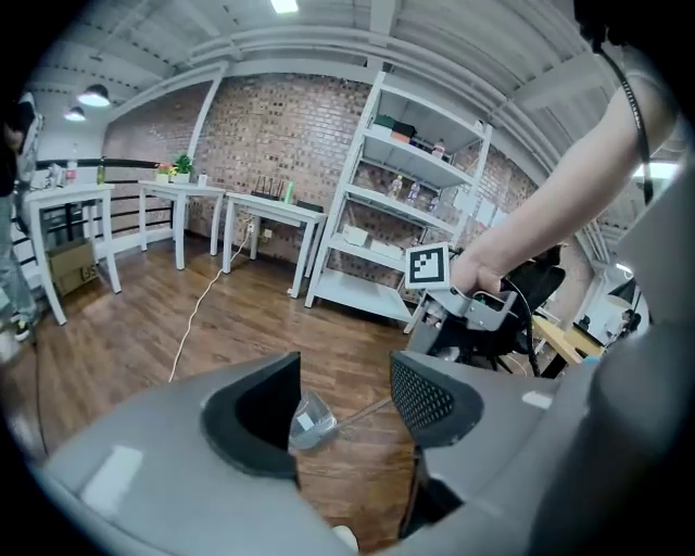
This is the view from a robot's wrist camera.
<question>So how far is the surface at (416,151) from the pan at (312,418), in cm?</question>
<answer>162.1 centimeters</answer>
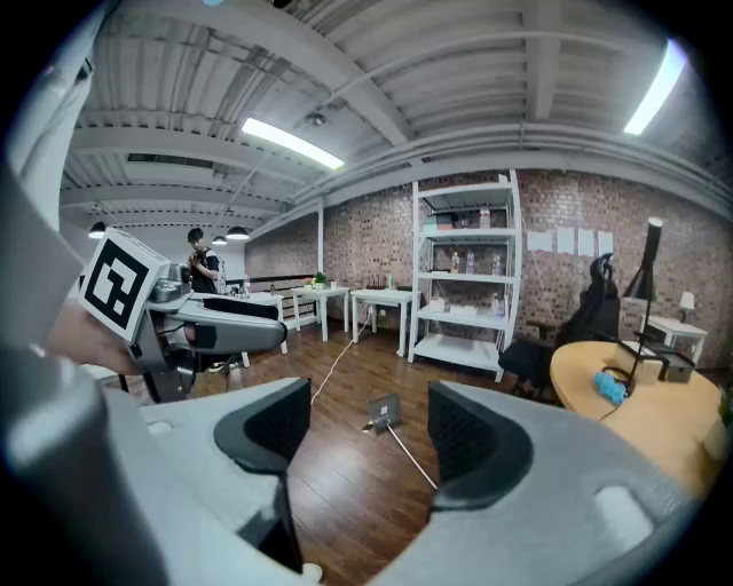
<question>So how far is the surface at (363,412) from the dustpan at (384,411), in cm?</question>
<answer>15.9 centimeters</answer>
